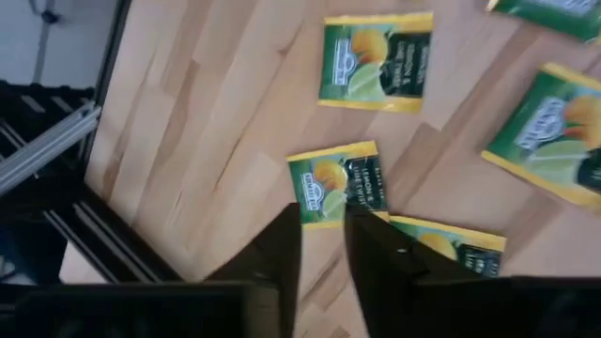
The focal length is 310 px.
fingertips → the green-yellow lemon sachet at (546, 145): 163 millimetres
fingertips → the green-yellow tea sachet at (377, 46): 157 millimetres
